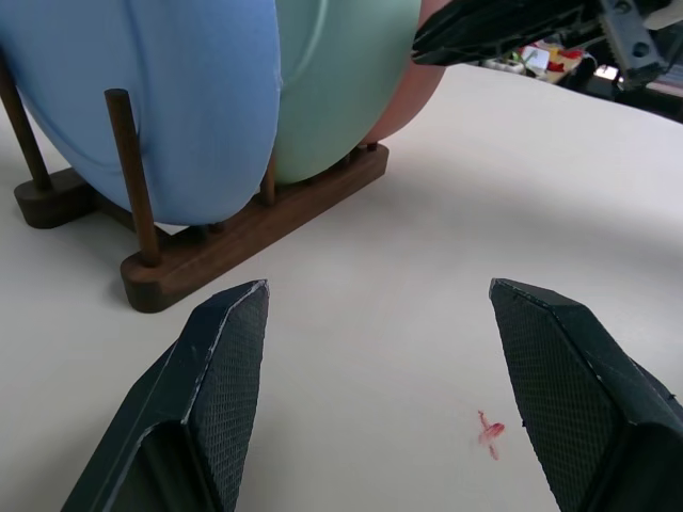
[request] The spot at (556, 365) — depth? (in cm) Write numbers in words.
[reply] Seven centimetres.
[request] The spot at (383, 73) — depth? (in cm) Write numbers in words.
[reply] Twenty centimetres.
[request] The spot at (394, 302) — depth? (in cm) Write numbers in words.
[reply] Twenty-two centimetres.
[request] The spot at (631, 363) — depth? (in cm) Write numbers in words.
[reply] Six centimetres.
[request] The spot at (347, 81) — depth? (in cm) Write numbers in words.
[reply] Nineteen centimetres.
[request] The spot at (524, 334) — depth? (in cm) Write numbers in words.
[reply] Nine centimetres.
[request] Find the distance between the spot at (409, 24) and the camera. (in cm) Write numbers in words.
[reply] Nineteen centimetres.
[request] how far apart the spot at (631, 363) and the spot at (409, 24)
(in cm) Write numbers in words.
[reply] Eighteen centimetres.
